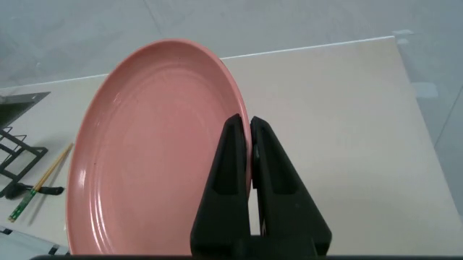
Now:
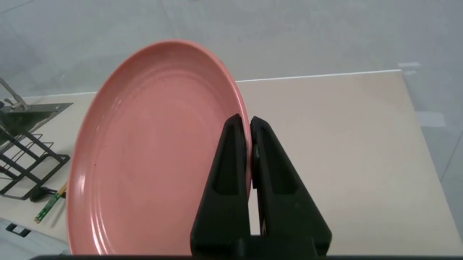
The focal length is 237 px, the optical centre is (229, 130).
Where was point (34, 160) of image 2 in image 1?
[9, 155]
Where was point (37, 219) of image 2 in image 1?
[11, 217]
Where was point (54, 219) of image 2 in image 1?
[31, 216]
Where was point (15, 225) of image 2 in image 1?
out of view
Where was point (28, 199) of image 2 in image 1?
[4, 197]
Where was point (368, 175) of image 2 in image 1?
[360, 152]
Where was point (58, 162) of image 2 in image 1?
[34, 156]
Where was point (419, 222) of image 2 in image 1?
[415, 200]
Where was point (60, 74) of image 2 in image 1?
[34, 61]
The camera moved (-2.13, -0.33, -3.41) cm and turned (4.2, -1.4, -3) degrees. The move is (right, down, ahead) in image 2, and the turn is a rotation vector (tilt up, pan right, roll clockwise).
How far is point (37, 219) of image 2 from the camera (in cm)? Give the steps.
Match in image 1: (11, 217)
Lens distortion: small
Corrected for the turn = (11, 217) rotated by (-4.2, 1.4, 3) degrees = (11, 223)
Disparity in x = 11 - 37 = -26 px
Pixels from centre = 11 - 229 = -218 px
Depth = (focal length * move right - pixels from centre * move ahead) / disparity = (237 * (-2.13) - (-218) * (-3.41)) / (-26) = (-504.81 - 743.38) / (-26) = -1248.19 / (-26) = 48.0 cm
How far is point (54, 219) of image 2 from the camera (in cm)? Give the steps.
Match in image 1: (31, 216)
Lens distortion: small
Corrected for the turn = (31, 216) rotated by (-4.2, 1.4, 3) degrees = (31, 224)
Disparity in x = 31 - 54 = -23 px
Pixels from centre = 31 - 229 = -198 px
Depth = (focal length * move right - pixels from centre * move ahead) / disparity = (237 * (-2.13) - (-198) * (-3.41)) / (-23) = (-504.81 - 675.18) / (-23) = -1179.99 / (-23) = 51.3 cm
